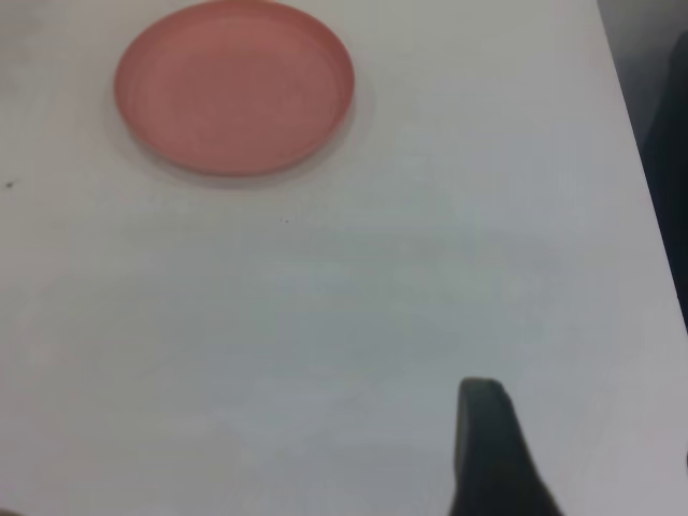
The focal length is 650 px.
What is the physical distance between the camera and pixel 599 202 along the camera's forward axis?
53.5 cm

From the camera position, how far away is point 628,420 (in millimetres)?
443

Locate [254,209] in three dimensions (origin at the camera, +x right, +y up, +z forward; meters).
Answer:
(-0.067, 0.043, 0.519)

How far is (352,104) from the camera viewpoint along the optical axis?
1.894 ft

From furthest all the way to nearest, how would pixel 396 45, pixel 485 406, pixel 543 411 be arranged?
pixel 396 45, pixel 543 411, pixel 485 406

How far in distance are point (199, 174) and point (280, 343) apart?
0.536 ft

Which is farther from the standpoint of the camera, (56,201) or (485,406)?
(56,201)

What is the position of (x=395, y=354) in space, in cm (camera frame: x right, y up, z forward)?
(4.0, -6.4, 46.2)

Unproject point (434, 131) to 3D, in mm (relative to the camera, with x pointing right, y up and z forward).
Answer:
(84, 114, 566)

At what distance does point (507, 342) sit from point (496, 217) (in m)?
0.108

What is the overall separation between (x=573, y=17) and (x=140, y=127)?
0.428 meters

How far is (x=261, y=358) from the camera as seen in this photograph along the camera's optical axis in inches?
17.96

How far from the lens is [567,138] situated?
568 mm

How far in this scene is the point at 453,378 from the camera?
1.490 ft

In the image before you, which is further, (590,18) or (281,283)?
(590,18)

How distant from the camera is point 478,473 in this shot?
0.091 meters

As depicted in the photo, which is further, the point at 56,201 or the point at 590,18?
the point at 590,18

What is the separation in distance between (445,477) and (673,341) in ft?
0.647

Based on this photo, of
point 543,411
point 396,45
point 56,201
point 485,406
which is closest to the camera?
point 485,406

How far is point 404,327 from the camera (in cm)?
47.3

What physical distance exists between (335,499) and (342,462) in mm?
23

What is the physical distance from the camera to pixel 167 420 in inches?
17.02

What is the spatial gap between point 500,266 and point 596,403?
0.119m
